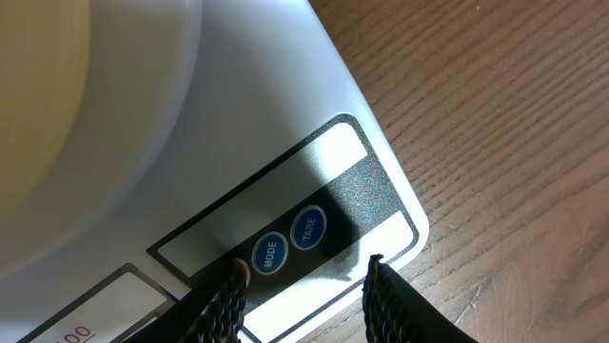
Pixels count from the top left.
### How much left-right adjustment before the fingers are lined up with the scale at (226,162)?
In the left-right direction, the scale at (226,162) is displaced from the claw by 2.0 cm to the left.

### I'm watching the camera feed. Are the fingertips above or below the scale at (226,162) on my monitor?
The fingertips appear below the scale at (226,162) in the picture.

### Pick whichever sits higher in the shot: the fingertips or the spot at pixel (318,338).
The fingertips are higher in the shot.

